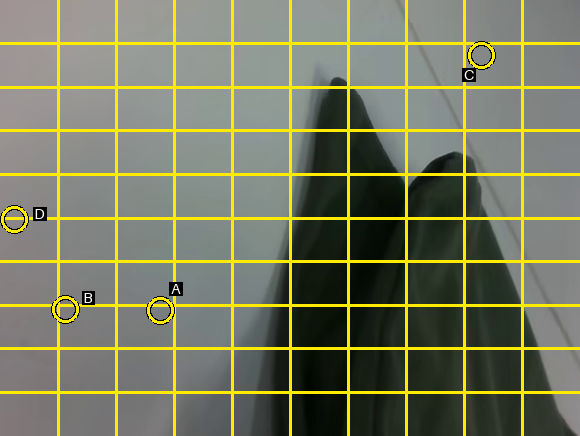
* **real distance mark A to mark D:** 4.6 centimetres.
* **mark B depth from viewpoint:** 14.8 centimetres.
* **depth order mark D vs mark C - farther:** Mark C.
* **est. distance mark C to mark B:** 36.2 centimetres.
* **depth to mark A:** 17.2 centimetres.
